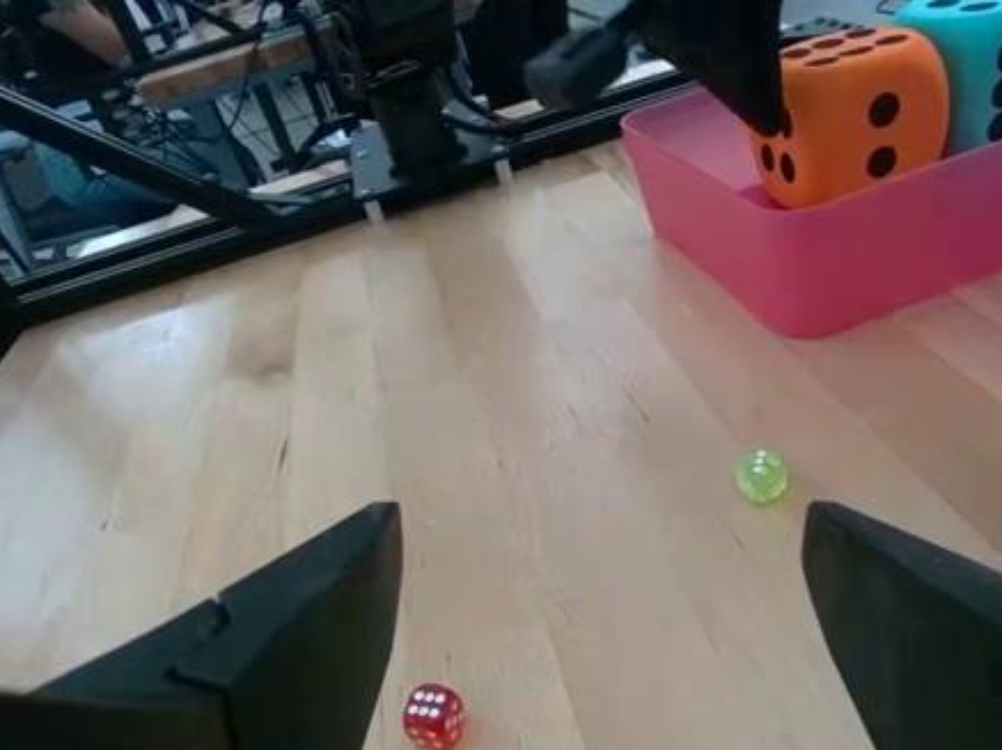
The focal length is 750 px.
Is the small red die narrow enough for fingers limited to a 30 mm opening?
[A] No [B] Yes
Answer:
B
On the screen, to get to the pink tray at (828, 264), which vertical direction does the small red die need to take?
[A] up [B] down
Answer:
A
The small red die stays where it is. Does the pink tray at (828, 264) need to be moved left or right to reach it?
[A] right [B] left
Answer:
B
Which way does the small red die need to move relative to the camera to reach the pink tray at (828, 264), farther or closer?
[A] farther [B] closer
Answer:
A
